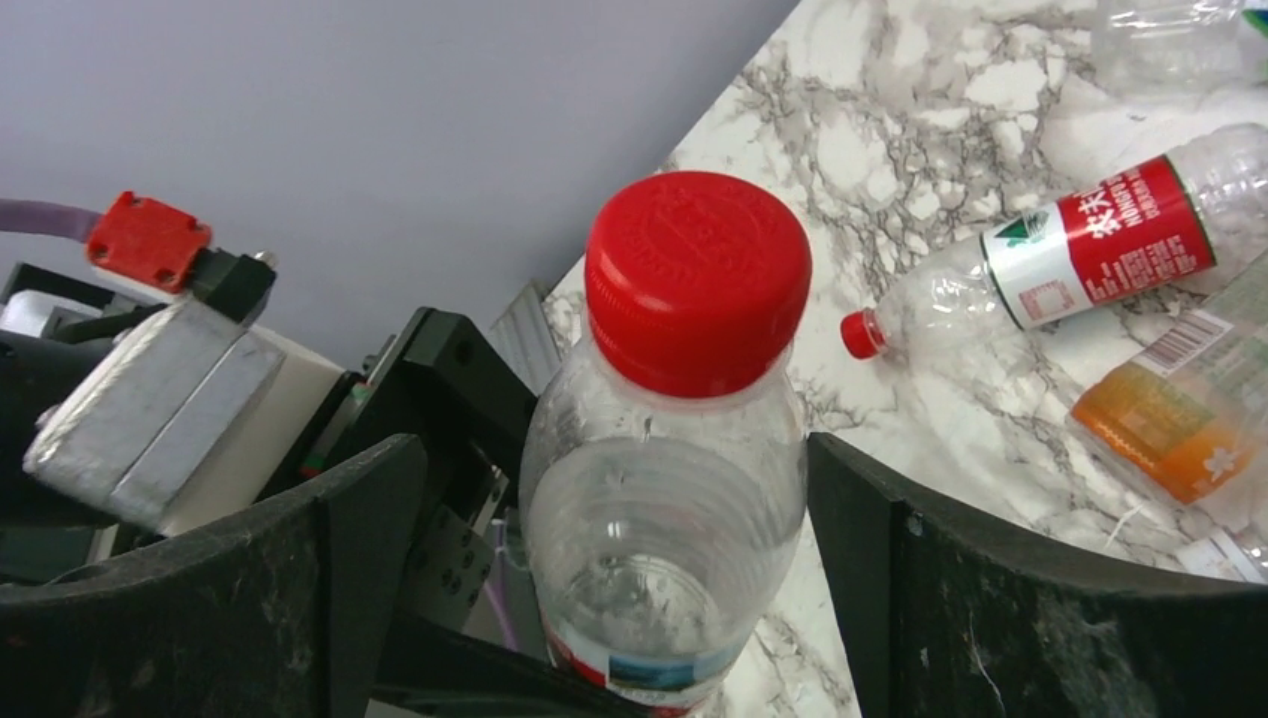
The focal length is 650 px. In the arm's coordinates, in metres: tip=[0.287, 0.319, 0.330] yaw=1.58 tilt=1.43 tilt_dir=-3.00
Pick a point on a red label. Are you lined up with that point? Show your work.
Red label: at (1134, 228)
Going straight down, the gripper lands at: (1017, 598)
Gap right in the image ≈ 0.114 m
Gap up in the image ≈ 0.154 m
Image right, in the arm's axes = (cos(yaw), sin(yaw)) = (cos(1.58), sin(1.58)) = (-0.009, 1.000)
Image up, in the arm's axes = (-sin(yaw), cos(yaw)) = (-1.000, -0.009)
Move = gap right × image right + gap up × image up = 0.114 × (-0.009, 1.000) + 0.154 × (-1.000, -0.009) = (-0.155, 0.113) m
Target = tip + move = (0.287, 0.319) + (-0.155, 0.113) = (0.132, 0.432) m
Length of the move = √((-0.155)² + 0.113²) = 0.192 m
Lined up (within 0.02 m)? 0.192 ≥ 0.02, so no
